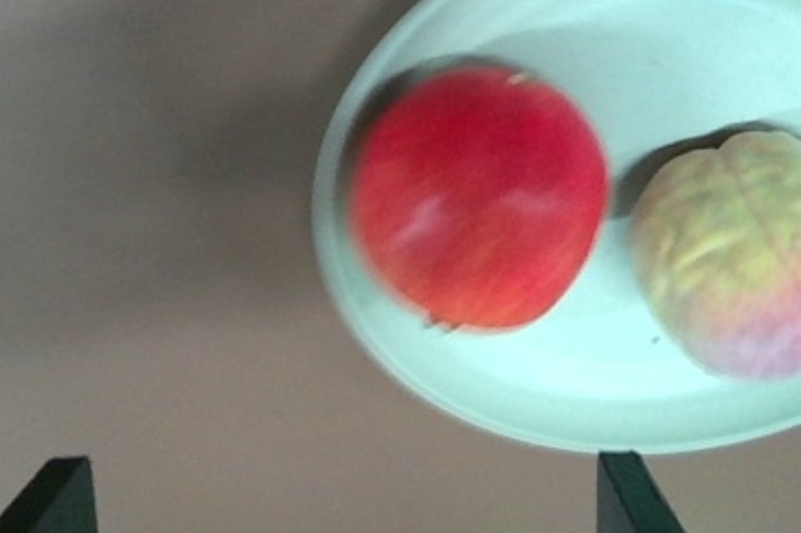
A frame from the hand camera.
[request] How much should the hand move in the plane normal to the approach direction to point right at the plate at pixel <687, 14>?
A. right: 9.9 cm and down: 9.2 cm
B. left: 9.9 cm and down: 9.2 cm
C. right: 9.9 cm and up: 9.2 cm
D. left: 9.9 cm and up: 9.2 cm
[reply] C
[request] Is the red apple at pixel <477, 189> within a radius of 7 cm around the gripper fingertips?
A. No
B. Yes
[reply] A
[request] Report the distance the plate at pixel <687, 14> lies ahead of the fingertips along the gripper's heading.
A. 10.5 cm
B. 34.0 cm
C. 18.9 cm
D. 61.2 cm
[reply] A
